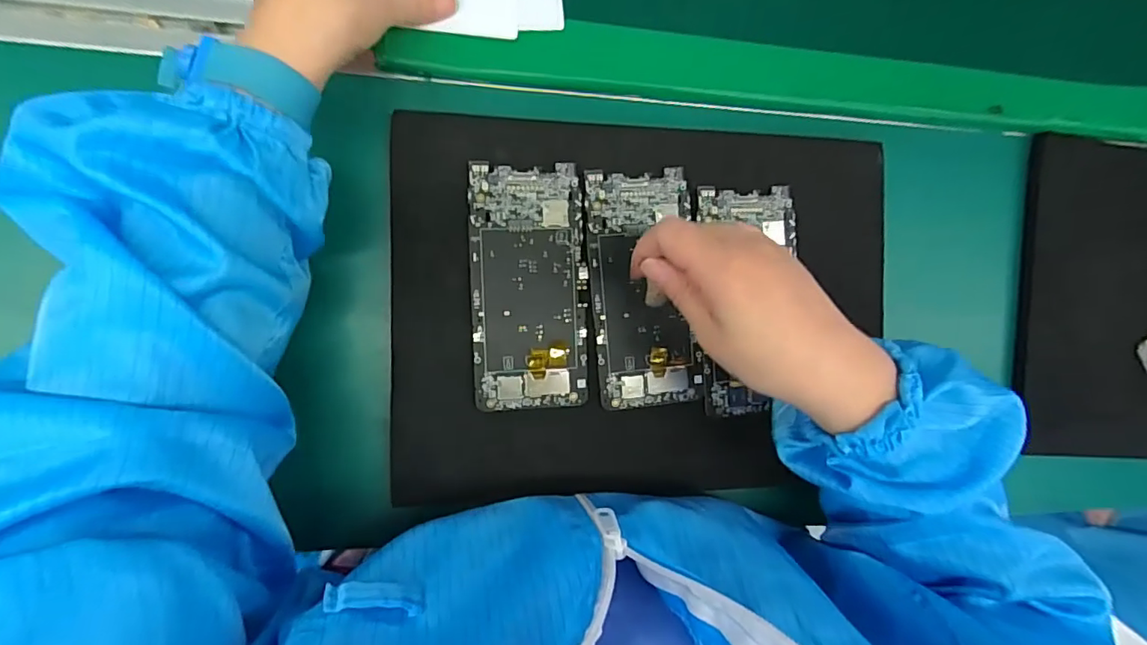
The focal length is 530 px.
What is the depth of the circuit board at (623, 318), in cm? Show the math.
Endpoints: (635, 177), (649, 406)
Actual span: about 15.4 cm
Apparent span = sqrt((649 - 635)^2 + (406 - 177)^2) = 229 px
Distance = focal length * actual span / apparent span = 530 * 15.4 / 229 = 35.6 cm
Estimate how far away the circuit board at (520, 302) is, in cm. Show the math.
Endpoints: (525, 170), (532, 408)
Actual span: about 15.3 cm
Apparent span = sqrt((532 - 525)^2 + (408 - 170)^2) = 238 px
Distance = focal length * actual span / apparent span = 530 * 15.3 / 238 = 34.1 cm
